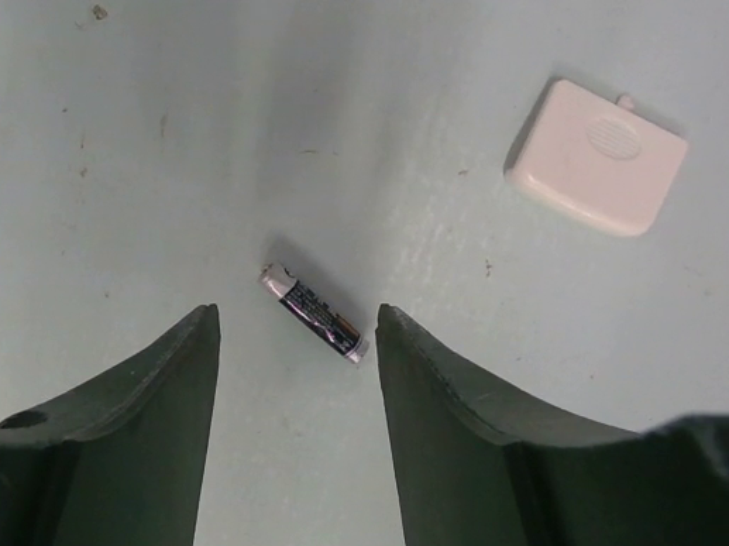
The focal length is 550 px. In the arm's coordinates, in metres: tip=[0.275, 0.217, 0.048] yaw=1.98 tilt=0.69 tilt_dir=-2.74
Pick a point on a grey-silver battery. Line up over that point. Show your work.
Grey-silver battery: pixel (312, 311)
Where the gripper would land: (297, 287)
Offset right in the picture ≈ 0.005 m
Offset up in the picture ≈ -0.009 m
Picture right, in the arm's axes = (cos(yaw), sin(yaw)) = (cos(1.98), sin(1.98)) = (-0.398, 0.917)
Picture up, in the arm's axes = (-sin(yaw), cos(yaw)) = (-0.917, -0.398)
Move = offset right * picture right + offset up * picture up = 0.005 * (-0.398, 0.917) + (-0.009) * (-0.917, -0.398) = (0.006, 0.008) m
Goal = tip + move = (0.275, 0.217) + (0.006, 0.008) = (0.281, 0.225) m
Distance to move = sqrt(0.006^2 + 0.008^2) = 0.010 m
Lined up already (within 0.02 m)? 0.010 < 0.02, so yes
